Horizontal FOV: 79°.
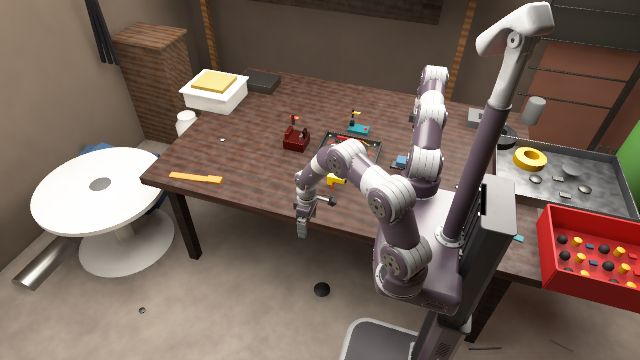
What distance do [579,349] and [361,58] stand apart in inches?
101.74

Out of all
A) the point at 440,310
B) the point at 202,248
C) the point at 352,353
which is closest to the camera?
the point at 440,310

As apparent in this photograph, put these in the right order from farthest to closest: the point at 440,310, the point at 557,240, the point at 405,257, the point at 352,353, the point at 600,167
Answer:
the point at 600,167 > the point at 352,353 > the point at 557,240 > the point at 440,310 > the point at 405,257

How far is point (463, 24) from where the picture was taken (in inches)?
109.97

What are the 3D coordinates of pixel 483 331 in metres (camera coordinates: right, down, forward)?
(0.922, 0.855, 2.207)

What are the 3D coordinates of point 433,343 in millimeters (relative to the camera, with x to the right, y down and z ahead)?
(398, 574, 1373)

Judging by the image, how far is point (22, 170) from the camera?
2.439m

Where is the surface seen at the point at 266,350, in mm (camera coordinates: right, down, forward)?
(-289, 920, 2111)

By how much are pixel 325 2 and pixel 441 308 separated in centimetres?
278.9

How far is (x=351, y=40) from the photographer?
333.4 centimetres

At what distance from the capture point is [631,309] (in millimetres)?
1493

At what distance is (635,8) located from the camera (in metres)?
2.480

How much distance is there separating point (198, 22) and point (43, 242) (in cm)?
229.4

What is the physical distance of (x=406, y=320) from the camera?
2.249 metres

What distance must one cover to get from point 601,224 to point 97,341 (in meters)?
2.575

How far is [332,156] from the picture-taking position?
998mm

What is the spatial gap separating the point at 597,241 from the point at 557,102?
5.794 feet

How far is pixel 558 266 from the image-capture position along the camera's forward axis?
164.0cm

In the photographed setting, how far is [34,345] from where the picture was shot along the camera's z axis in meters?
2.113

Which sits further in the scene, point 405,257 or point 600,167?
point 600,167

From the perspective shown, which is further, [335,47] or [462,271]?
[335,47]

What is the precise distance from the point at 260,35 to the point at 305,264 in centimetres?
218.8

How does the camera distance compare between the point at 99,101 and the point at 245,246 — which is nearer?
the point at 245,246
